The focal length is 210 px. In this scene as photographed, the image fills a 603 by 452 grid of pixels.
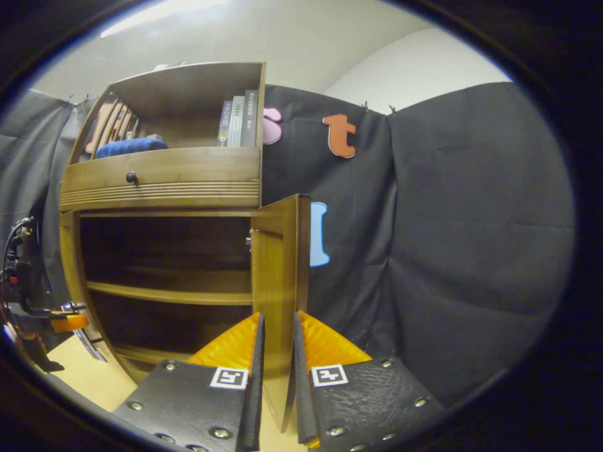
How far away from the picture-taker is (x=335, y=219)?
0.928 meters

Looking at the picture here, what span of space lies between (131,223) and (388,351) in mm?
1482

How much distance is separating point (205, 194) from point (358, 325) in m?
1.101

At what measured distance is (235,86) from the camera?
0.542m

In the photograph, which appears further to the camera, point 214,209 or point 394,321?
point 394,321

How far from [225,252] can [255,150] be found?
1.550 ft

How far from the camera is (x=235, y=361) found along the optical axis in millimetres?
75

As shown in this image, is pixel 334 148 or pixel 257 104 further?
pixel 334 148

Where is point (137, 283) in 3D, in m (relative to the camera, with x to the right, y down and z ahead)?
(-0.465, 0.188, 0.417)

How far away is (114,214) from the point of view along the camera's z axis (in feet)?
1.011

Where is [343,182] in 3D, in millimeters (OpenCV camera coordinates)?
(209, -238, 948)

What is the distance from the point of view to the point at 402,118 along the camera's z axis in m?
0.921

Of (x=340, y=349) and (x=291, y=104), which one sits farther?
(x=291, y=104)

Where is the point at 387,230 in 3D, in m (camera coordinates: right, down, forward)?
(0.445, 0.025, 0.982)

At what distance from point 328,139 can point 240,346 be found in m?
1.035

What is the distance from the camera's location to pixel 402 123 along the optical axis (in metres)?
0.923

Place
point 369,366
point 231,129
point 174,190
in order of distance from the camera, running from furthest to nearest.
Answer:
point 231,129 > point 174,190 > point 369,366

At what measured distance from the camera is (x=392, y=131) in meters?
1.004

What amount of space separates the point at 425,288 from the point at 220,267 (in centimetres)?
87.4

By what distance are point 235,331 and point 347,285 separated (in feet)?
3.087

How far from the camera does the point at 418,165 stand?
0.846 m

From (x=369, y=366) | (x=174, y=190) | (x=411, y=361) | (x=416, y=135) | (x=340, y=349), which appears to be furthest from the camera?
(x=416, y=135)

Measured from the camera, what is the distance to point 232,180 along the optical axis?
389mm
